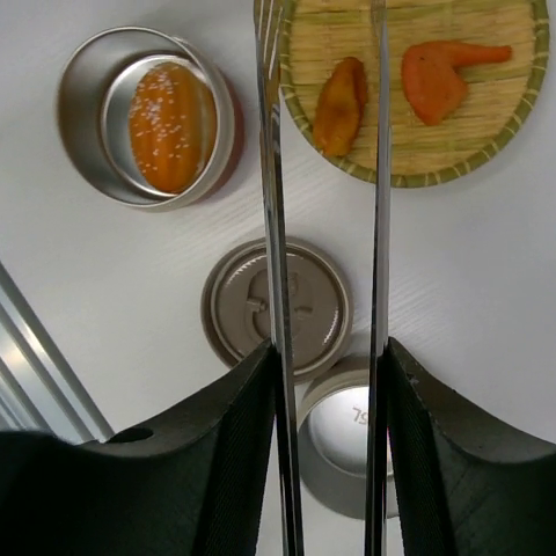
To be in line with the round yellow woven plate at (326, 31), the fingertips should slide 0.2 inches to the left.
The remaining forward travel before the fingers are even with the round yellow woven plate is 9.7 inches.
